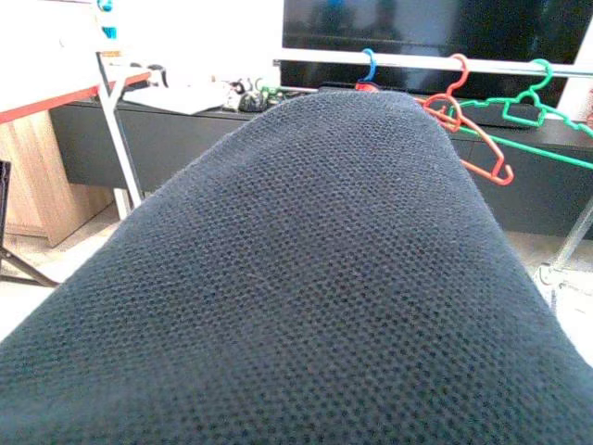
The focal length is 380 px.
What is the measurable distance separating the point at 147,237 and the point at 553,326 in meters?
0.07

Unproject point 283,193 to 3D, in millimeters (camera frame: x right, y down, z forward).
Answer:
(-2, -4, 68)

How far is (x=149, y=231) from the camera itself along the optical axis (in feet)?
0.22

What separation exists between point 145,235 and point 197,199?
1.1 centimetres

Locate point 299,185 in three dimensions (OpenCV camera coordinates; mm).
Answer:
(1, -6, 68)

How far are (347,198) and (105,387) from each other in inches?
2.04

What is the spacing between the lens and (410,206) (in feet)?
0.21

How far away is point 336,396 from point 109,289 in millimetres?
42

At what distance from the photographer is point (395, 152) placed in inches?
2.78

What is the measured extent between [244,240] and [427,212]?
33mm

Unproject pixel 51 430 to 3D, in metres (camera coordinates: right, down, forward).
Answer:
(-0.040, 0.035, 0.061)

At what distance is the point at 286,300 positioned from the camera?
0.204 ft

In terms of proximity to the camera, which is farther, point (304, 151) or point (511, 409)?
point (304, 151)

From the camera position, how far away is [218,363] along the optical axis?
0.06 meters

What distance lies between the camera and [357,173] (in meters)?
0.07

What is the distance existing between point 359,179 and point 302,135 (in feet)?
0.05

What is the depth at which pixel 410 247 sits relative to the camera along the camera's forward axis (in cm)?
6.1

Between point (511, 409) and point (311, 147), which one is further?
point (311, 147)

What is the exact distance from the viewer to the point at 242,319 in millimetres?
62

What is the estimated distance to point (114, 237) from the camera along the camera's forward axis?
0.245ft
